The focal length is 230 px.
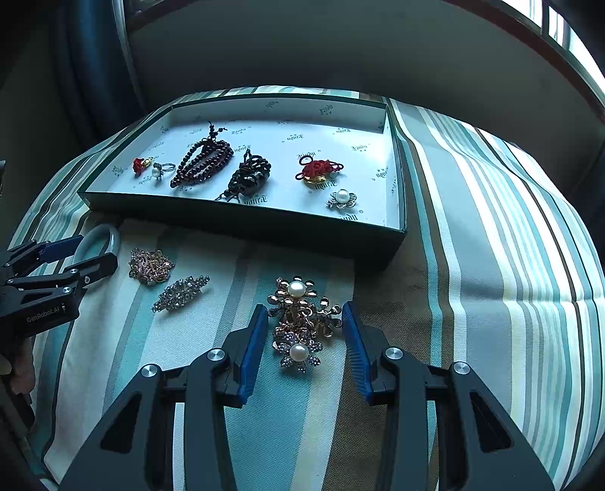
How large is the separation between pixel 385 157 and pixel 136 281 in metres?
0.252

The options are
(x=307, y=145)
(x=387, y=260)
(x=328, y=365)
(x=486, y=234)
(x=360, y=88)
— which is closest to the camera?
(x=328, y=365)

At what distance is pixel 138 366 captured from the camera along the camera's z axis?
0.107 metres

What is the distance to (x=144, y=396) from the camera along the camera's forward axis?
1.97 inches

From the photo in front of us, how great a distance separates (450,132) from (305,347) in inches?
16.78

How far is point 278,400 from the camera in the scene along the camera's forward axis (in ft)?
0.339

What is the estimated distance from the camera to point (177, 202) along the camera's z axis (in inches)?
5.49

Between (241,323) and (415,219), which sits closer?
(241,323)

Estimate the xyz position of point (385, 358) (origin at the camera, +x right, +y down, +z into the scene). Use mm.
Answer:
(28, 37, 72)

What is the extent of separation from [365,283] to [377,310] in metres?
0.018

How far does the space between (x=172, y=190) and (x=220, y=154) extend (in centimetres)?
5.9

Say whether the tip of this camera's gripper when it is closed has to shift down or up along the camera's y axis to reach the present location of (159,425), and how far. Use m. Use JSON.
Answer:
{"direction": "down", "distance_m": 0.017}

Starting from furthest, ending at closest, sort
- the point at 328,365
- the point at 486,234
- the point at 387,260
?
the point at 486,234 → the point at 387,260 → the point at 328,365

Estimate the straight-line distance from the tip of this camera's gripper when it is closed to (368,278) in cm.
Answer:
4.5

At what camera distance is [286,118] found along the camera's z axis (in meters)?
0.270

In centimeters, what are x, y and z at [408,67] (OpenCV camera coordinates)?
(30.4, -54.8, 46.9)

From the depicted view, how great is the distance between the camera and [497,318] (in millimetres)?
120

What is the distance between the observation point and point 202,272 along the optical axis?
14.6 centimetres

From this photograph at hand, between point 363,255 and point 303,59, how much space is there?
69.7cm

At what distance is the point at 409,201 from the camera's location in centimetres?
18.1

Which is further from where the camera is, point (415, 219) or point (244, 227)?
point (415, 219)

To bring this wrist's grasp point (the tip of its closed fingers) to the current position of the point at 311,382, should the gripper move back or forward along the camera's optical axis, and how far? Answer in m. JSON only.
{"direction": "back", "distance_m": 0.020}

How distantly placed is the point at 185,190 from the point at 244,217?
0.101 metres

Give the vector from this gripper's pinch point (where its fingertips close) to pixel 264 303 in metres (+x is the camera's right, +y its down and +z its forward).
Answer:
(-0.026, -0.007, 0.005)

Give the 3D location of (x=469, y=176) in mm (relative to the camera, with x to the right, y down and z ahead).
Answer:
(192, -90, 212)

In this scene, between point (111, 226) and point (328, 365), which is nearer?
point (328, 365)

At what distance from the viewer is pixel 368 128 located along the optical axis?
0.255m
